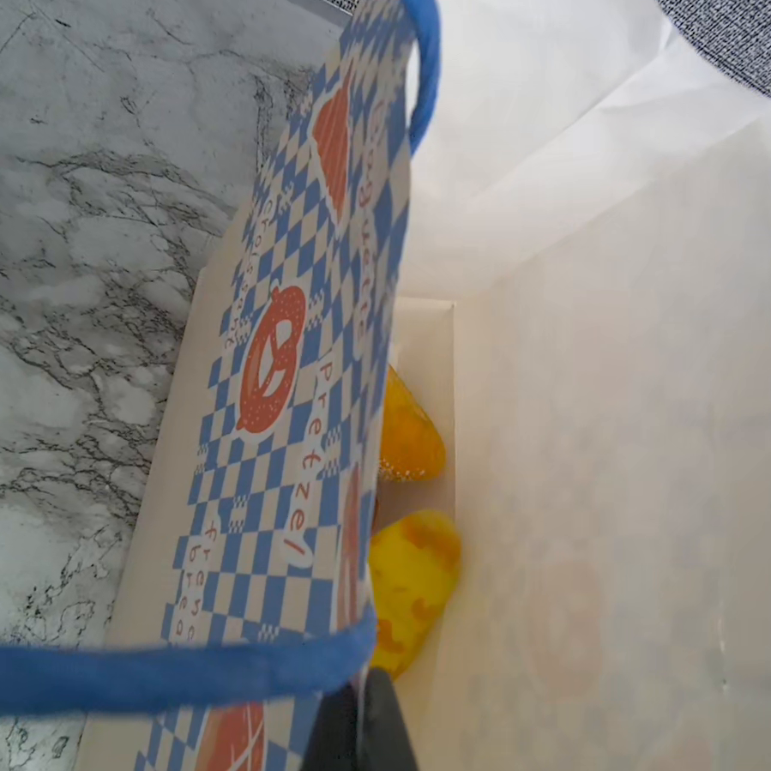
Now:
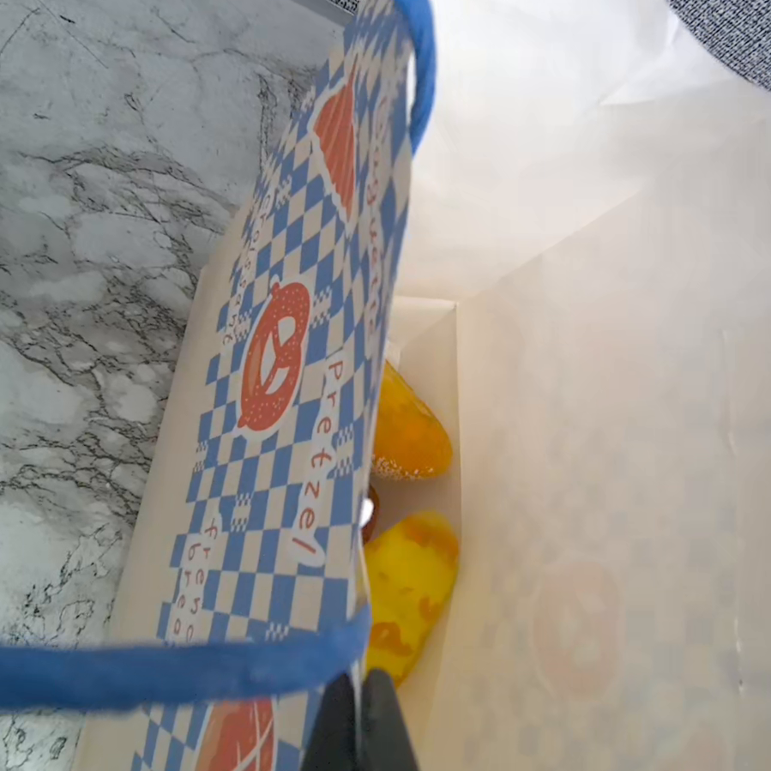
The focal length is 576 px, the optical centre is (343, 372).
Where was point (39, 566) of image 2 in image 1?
[40, 568]
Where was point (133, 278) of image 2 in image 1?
[131, 281]
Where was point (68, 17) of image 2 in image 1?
[63, 21]
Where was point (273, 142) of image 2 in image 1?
[270, 144]
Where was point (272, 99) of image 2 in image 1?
[268, 101]
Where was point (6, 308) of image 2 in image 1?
[4, 312]
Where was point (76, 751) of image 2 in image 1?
[78, 750]
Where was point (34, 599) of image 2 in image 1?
[35, 601]
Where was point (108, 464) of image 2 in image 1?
[107, 466]
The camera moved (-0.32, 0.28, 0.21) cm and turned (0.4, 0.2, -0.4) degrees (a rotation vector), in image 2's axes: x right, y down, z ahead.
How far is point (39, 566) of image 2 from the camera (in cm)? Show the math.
In image 1: (40, 568)
Lens distortion: small, but non-square pixels can throw off triangulation
Estimated depth ≈ 28.4 cm
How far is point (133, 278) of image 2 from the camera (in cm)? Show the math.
In image 1: (131, 281)
Lens distortion: small
Corrected for the turn = (131, 281) rotated by (-0.4, -0.2, 0.4) degrees = (130, 284)
Disparity in y = 284 - 278 = 6 px, too small to triangulate
Estimated depth ≈ 33.9 cm
